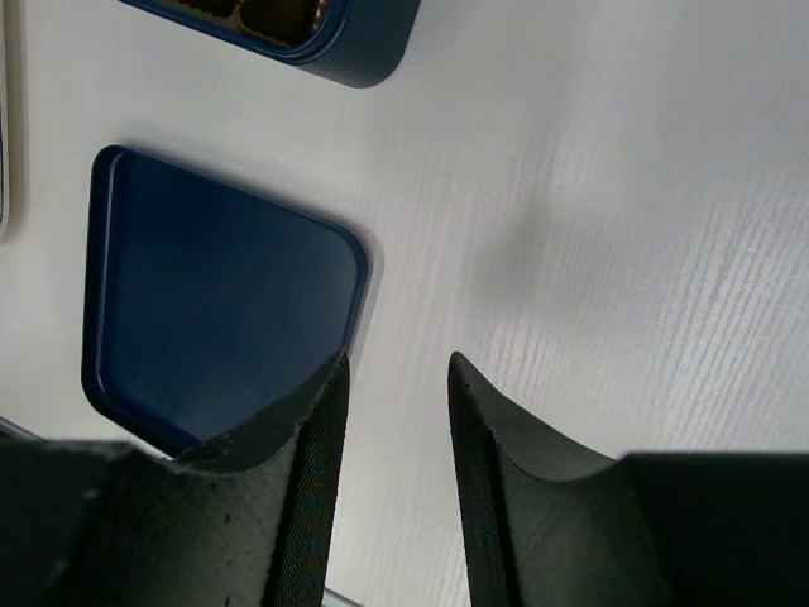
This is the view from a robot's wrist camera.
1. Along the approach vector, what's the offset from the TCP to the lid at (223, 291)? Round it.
about 11 centimetres
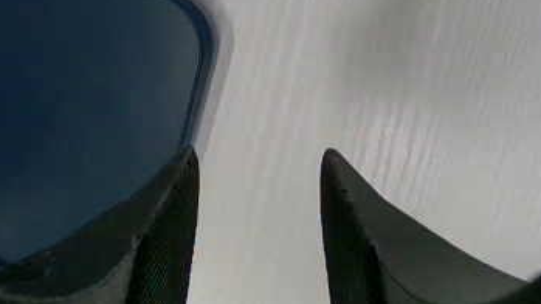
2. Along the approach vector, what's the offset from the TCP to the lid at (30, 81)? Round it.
about 10 centimetres
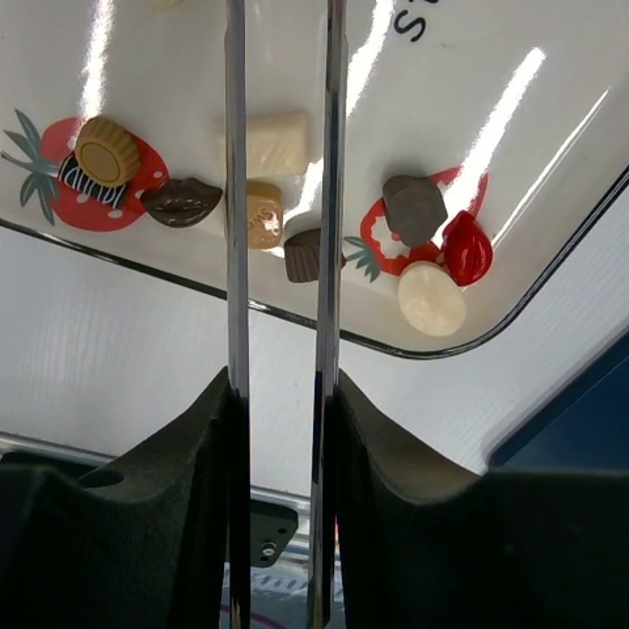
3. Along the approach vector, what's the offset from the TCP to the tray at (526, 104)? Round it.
about 10 centimetres
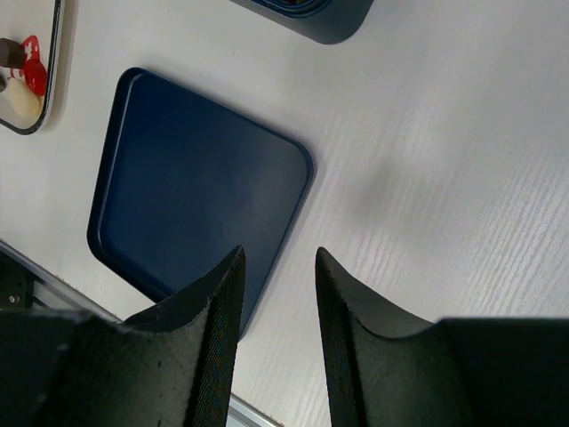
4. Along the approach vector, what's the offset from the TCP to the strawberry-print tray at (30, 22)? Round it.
about 26 centimetres
